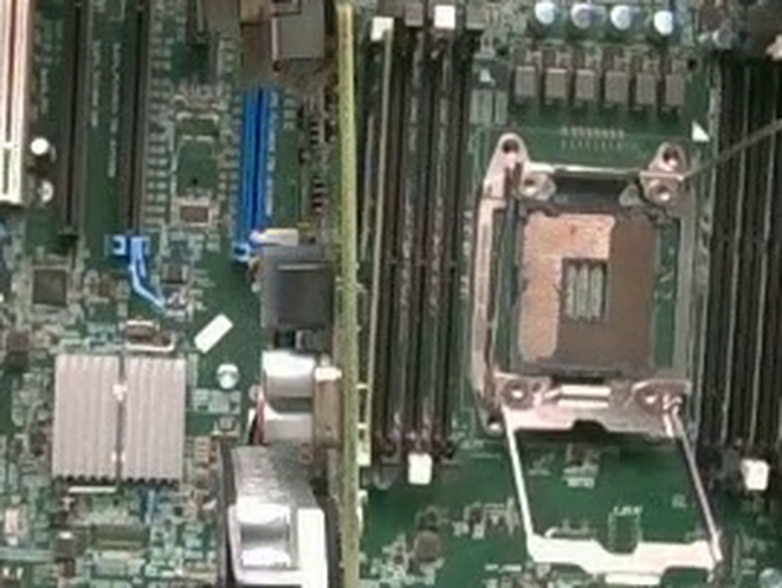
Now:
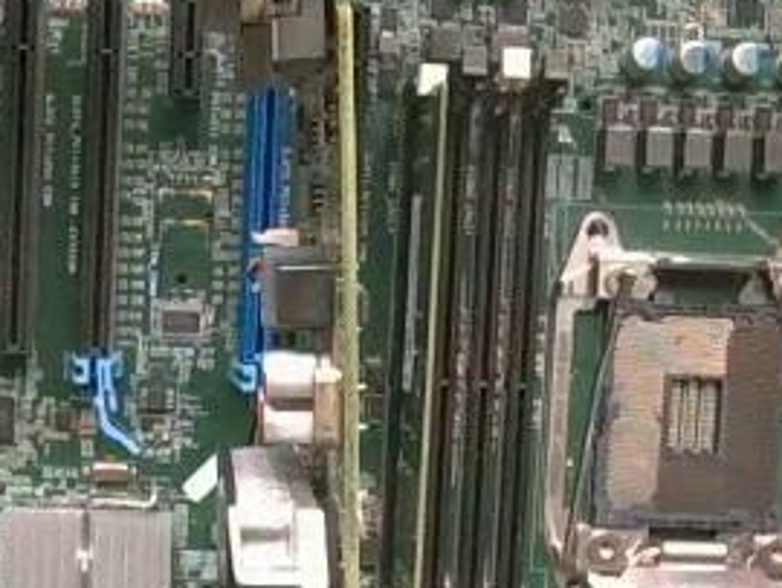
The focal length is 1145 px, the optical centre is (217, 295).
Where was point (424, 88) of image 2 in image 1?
[375, 35]
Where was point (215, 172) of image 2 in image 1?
[221, 101]
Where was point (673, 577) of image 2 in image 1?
[568, 411]
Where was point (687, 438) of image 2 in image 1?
[580, 307]
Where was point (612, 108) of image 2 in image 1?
[521, 55]
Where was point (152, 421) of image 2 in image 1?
[171, 289]
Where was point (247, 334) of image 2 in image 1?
[243, 223]
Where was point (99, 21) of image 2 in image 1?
out of view
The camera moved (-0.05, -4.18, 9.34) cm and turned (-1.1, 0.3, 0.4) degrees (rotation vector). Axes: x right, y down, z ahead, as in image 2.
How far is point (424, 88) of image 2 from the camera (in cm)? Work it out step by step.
In image 1: (375, 35)
Lens distortion: small
Without the rotation = (375, 35) rotated by (1.1, -0.3, -0.4) degrees = (368, 11)
Disparity in y = 11 - 88 = -77 px
Pixels from centre = 11 - 295 = -284 px
Depth = (focal length · move down - pixels from centre · move ahead) / disparity = (1145 · (-4.18) - (-284) · 9.34) / (-77) = (-4786.1 - (-2652.56)) / (-77) = -2133.54 / (-77) = 27.7 cm
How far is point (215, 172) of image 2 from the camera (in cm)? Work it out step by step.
In image 1: (221, 101)
Lens distortion: small
Without the rotation = (221, 101) rotated by (1.1, -0.3, -0.4) degrees = (214, 78)
Disparity in y = 78 - 172 = -94 px
Pixels from centre = 78 - 295 = -217 px
Depth = (focal length · move down - pixels from centre · move ahead) / disparity = (1145 · (-4.18) - (-217) · 9.34) / (-94) = (-4786.1 - (-2026.78)) / (-94) = -2759.32 / (-94) = 29.4 cm
